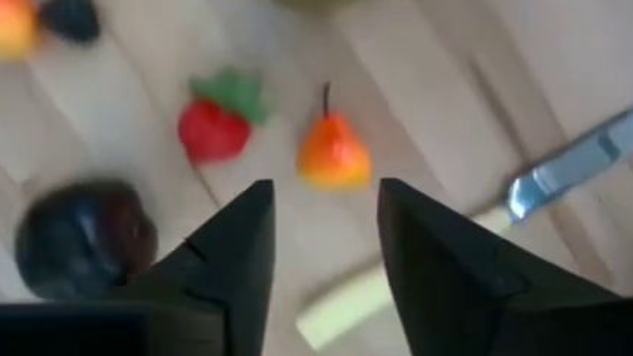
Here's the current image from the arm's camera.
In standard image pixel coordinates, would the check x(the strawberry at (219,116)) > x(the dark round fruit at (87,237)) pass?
Yes.

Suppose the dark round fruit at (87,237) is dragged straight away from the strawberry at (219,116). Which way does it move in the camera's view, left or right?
Left.

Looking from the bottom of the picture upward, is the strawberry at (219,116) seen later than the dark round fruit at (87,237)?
Yes.

